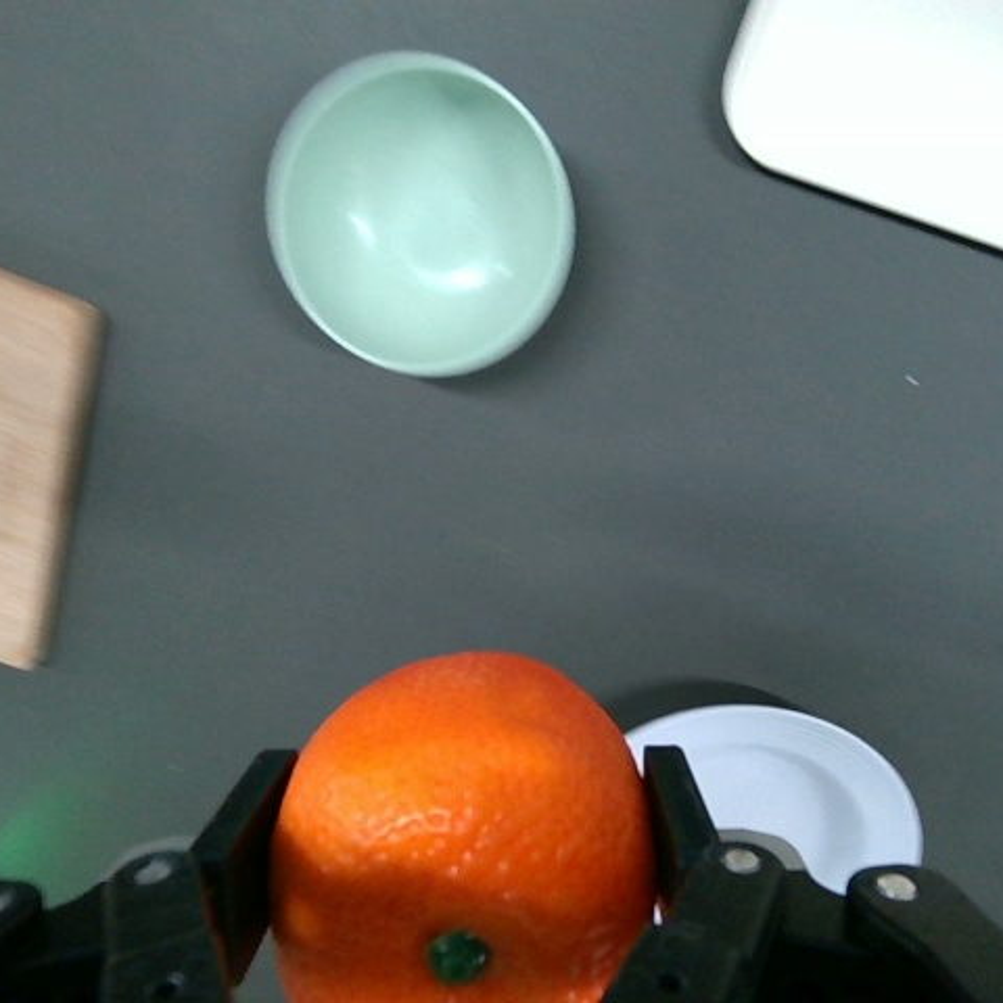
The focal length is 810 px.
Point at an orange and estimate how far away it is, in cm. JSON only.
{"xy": [464, 841], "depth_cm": 12.1}
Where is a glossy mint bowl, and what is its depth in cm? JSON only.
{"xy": [418, 189], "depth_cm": 40.3}
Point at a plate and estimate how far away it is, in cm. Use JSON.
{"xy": [784, 774], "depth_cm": 48.7}
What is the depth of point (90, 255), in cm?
43.1
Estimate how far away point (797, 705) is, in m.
0.49
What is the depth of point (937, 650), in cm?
47.5
